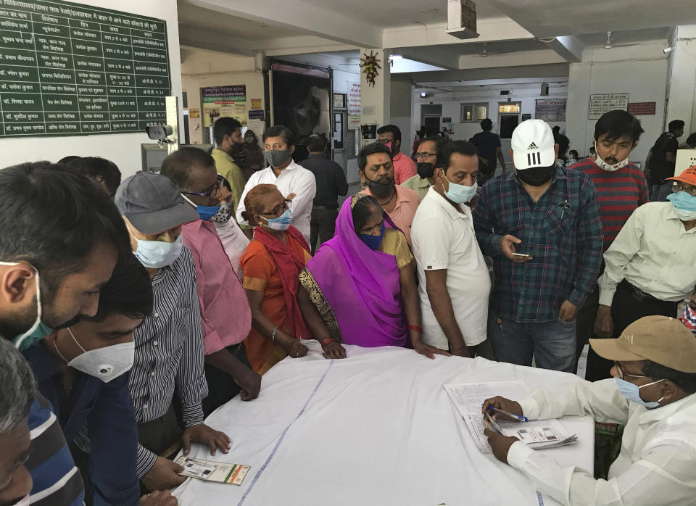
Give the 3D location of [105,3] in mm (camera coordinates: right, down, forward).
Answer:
(-1735, -1781, 3693)

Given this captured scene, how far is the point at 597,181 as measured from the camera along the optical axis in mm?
2865

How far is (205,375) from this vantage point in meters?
1.96

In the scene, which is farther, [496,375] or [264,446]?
[496,375]

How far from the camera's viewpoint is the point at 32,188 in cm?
82

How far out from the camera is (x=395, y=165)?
530cm

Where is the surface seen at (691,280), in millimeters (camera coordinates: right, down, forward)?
(1630, 133, 2451)

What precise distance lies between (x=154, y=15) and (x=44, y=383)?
12.5ft

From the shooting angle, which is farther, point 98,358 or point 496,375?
point 496,375

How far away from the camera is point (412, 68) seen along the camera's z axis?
12102 millimetres

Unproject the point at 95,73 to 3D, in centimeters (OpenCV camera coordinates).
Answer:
(-181, -128, 369)

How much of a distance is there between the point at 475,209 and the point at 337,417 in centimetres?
137

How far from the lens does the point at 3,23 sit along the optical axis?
3113mm

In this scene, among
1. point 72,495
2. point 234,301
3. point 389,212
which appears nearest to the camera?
point 72,495

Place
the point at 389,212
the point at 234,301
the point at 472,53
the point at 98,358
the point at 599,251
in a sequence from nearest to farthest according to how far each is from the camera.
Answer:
the point at 98,358 → the point at 234,301 → the point at 599,251 → the point at 389,212 → the point at 472,53

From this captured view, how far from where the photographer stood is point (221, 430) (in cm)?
177

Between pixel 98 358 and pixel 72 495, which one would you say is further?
pixel 98 358

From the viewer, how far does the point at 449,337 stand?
7.99 ft

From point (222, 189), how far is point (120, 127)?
2.07 metres

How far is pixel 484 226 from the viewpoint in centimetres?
264

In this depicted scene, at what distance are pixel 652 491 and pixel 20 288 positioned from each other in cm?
152

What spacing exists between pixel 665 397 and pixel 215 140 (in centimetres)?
380

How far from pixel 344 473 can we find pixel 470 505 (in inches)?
14.5
